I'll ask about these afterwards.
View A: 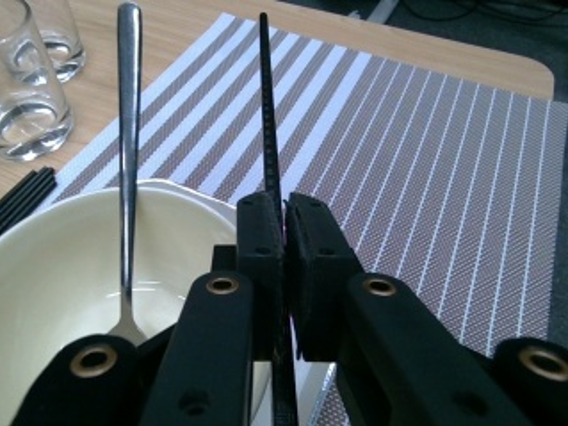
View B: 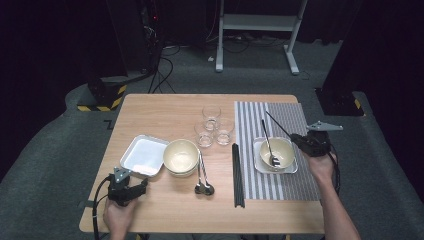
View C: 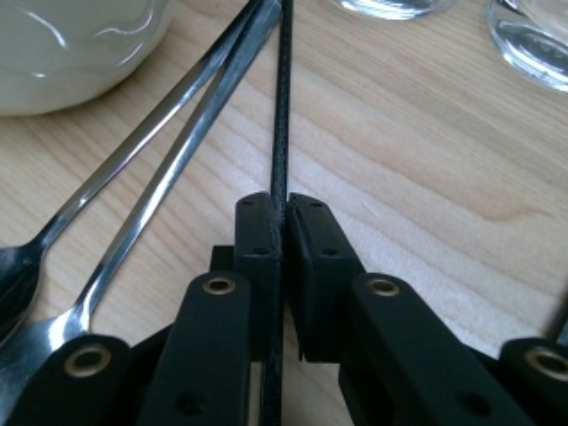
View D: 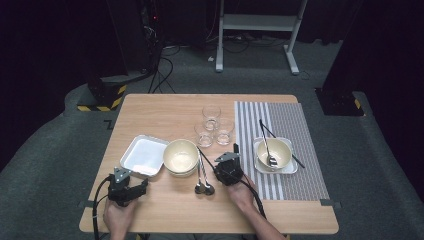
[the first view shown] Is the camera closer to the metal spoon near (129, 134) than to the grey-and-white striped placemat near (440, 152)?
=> yes
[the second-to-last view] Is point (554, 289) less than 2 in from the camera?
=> no
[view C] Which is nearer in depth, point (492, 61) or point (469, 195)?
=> point (469, 195)
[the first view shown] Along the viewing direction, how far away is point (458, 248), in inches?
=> roughly 9 in
